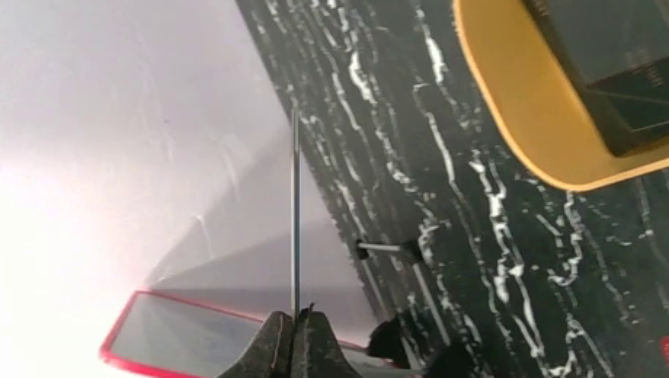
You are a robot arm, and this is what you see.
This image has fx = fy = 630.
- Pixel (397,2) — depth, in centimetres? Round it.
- 40 centimetres
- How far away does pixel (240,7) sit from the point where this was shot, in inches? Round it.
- 29 inches
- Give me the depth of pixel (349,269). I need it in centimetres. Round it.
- 80 centimetres
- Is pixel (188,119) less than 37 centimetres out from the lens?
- No
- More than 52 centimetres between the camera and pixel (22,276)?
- Yes
